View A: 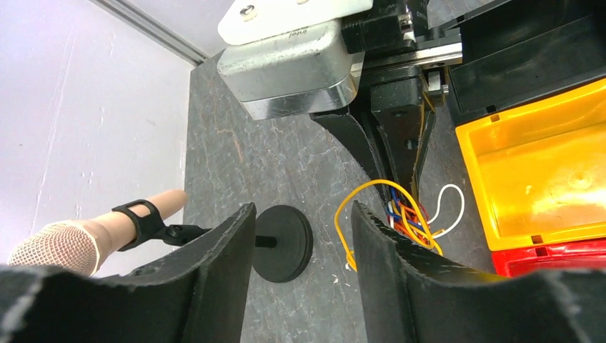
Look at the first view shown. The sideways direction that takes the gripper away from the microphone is right.
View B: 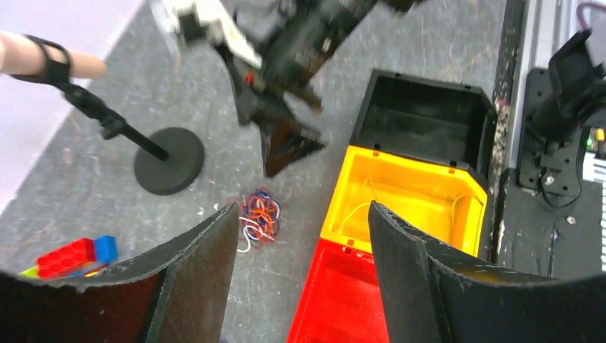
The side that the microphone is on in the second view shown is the left.
